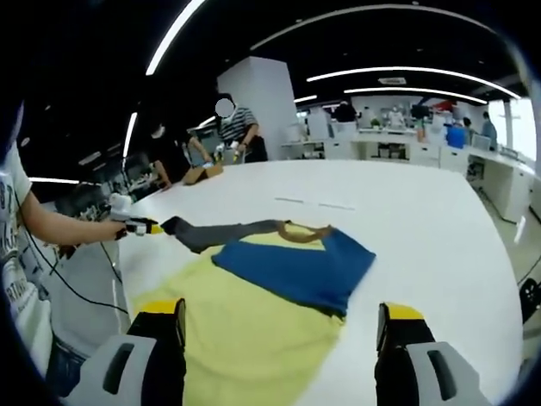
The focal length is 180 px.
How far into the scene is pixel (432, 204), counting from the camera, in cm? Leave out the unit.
37.8

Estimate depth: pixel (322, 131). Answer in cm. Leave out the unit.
238.1

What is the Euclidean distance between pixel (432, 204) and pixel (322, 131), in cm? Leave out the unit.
226.2

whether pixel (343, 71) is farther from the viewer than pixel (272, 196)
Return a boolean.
true

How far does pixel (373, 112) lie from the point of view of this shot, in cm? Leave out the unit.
487.5

